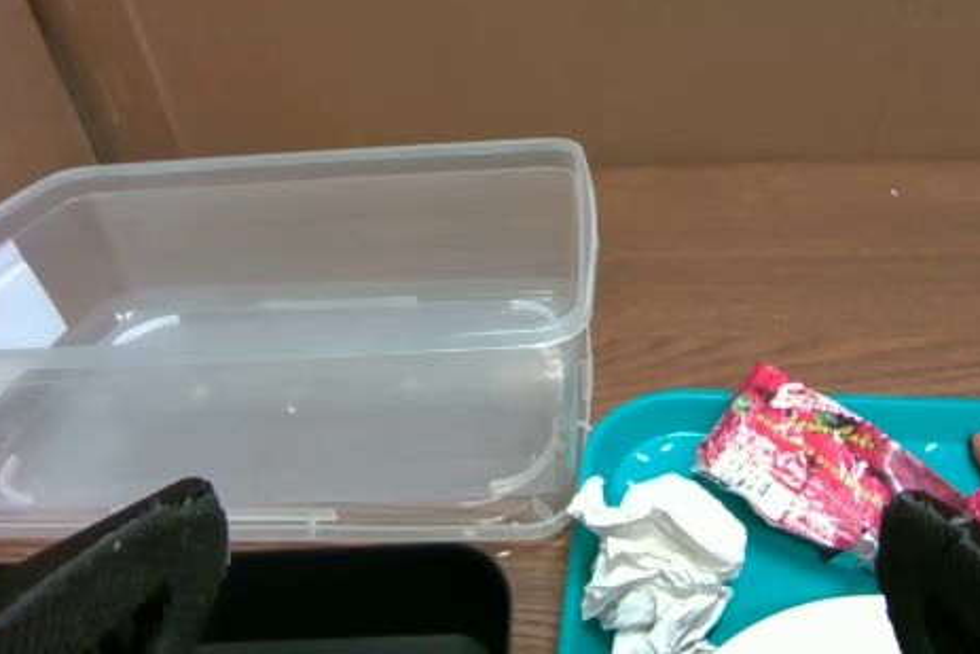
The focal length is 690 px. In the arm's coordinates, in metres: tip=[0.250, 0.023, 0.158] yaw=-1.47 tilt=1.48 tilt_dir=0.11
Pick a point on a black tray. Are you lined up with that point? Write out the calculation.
Black tray: at (343, 602)
Spot straight below the gripper: below the image
Offset right in the image ≈ -0.083 m
Offset up in the image ≈ 0.084 m
Image right, in the arm's axes = (cos(yaw), sin(yaw)) = (cos(-1.47), sin(-1.47)) = (0.101, -0.995)
Image up, in the arm's axes = (-sin(yaw), cos(yaw)) = (0.995, 0.101)
Move = offset right × image right + offset up × image up = -0.083 × (0.101, -0.995) + 0.084 × (0.995, 0.101) = (0.075, 0.091) m
Goal = tip + move = (0.250, 0.023) + (0.075, 0.091) = (0.325, 0.114) m
Length of the move = √(0.075² + 0.091²) = 0.118 m
Lined up (within 0.02 m)? 0.118 ≥ 0.02, so no
